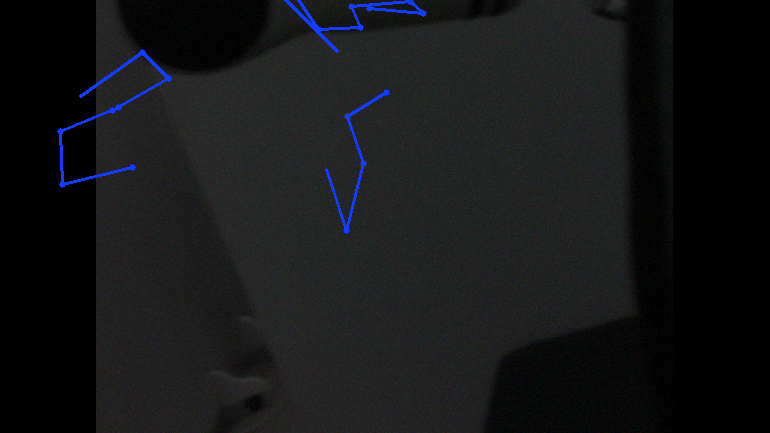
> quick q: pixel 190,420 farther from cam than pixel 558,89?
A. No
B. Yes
B
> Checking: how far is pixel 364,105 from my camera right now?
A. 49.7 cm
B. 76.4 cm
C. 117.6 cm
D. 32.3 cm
B
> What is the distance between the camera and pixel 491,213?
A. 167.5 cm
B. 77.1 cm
B
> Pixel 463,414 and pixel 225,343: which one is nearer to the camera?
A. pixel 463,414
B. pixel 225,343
A
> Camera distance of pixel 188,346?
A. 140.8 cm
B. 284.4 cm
B
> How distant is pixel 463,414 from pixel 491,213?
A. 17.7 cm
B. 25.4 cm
A
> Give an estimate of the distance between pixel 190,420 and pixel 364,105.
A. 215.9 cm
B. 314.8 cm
A
